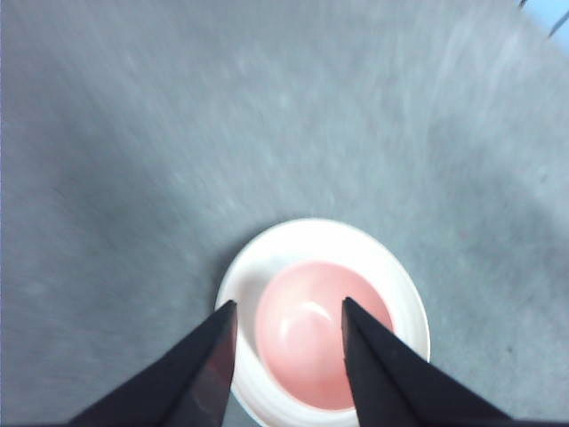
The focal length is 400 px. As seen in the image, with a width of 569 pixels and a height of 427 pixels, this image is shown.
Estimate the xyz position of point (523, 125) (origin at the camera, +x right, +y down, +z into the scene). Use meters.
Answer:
(0.345, -0.131, 0.605)

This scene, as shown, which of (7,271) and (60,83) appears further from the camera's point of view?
(60,83)

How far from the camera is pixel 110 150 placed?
0.408 m

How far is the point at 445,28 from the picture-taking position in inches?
25.86

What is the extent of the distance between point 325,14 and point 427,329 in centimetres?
45.4

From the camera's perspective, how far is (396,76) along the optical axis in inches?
22.69

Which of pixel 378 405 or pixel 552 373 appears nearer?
pixel 378 405

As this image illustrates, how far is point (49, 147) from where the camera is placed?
1.287 ft

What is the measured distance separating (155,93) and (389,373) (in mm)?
442

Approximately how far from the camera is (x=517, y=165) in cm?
56.5

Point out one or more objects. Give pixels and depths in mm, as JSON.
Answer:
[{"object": "bowl", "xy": [311, 348], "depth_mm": 375}]

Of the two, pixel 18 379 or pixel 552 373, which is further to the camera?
pixel 552 373

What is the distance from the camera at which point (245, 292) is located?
372mm

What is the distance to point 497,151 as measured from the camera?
0.566m

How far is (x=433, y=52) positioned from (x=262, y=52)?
0.275 meters

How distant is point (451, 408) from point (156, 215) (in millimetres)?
361

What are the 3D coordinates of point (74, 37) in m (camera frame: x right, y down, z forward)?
(-0.243, -0.197, 0.453)

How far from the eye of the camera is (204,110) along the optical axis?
46.0 cm
